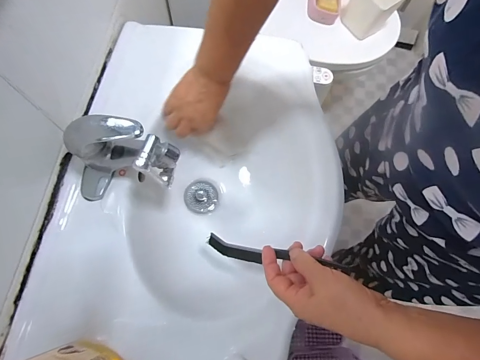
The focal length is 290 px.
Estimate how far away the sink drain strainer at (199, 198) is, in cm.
54.7
